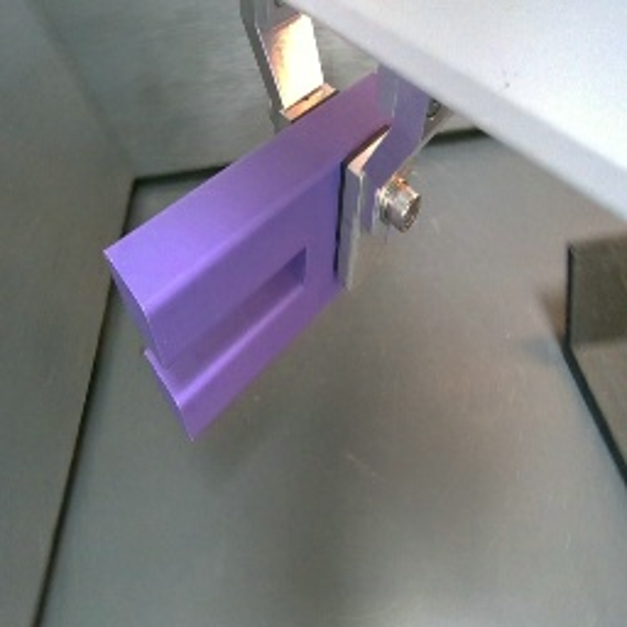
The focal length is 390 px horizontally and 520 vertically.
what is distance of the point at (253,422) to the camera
Approximately 19.1 centimeters.
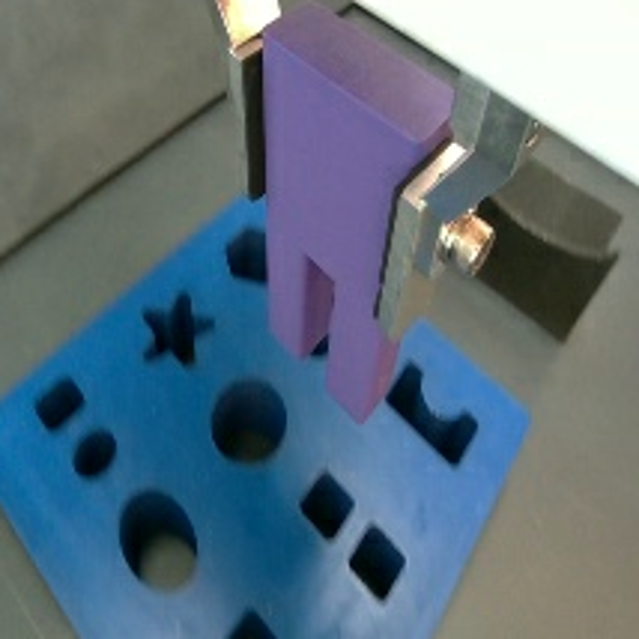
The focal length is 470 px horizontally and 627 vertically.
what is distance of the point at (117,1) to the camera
Approximately 41.2 centimeters.
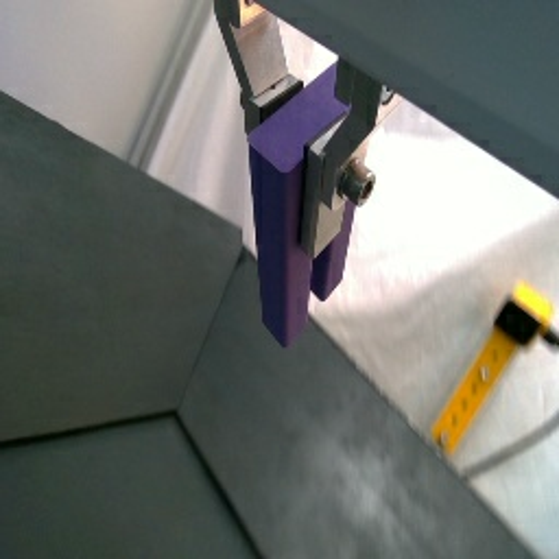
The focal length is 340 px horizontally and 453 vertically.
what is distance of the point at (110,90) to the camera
Approximately 74.9 centimeters.
